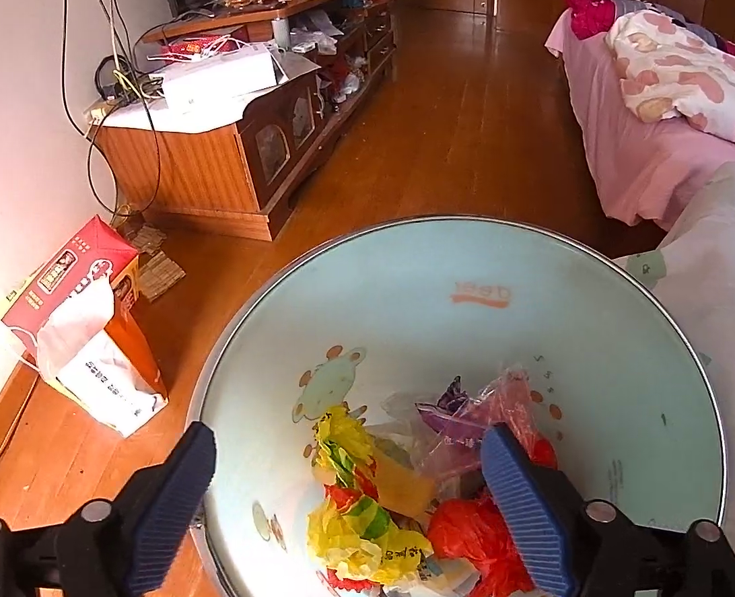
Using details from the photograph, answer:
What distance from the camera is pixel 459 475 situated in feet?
0.821

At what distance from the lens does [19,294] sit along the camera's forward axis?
26.63 inches

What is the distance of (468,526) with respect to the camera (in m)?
0.214

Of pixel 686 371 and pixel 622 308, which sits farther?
pixel 622 308

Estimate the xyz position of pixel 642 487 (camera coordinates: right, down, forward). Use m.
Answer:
(0.146, 0.096, 0.166)

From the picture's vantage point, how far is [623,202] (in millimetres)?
772

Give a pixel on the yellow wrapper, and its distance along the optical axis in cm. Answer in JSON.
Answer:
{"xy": [355, 524], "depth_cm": 20.2}

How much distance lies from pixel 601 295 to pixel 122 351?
2.484 ft

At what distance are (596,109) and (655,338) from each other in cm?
128.2

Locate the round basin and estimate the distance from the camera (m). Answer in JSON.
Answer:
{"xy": [482, 255], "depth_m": 0.219}

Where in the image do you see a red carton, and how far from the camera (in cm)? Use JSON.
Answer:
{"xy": [79, 282], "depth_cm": 71.9}

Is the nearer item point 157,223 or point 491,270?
point 491,270

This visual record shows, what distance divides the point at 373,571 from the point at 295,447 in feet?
0.293

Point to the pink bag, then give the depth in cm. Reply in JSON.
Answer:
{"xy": [509, 410], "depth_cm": 23.2}

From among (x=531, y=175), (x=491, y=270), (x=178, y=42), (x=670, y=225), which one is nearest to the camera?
(x=491, y=270)

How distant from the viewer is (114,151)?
926 mm

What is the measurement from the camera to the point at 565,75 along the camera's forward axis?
6.564 ft

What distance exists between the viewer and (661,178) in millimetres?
620

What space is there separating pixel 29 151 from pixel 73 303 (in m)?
0.444

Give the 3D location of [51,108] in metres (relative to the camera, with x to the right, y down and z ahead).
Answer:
(-0.780, -0.494, 0.735)

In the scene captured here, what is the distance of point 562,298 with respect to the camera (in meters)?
0.213

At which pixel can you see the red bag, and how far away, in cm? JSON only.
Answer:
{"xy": [476, 531], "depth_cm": 21.1}
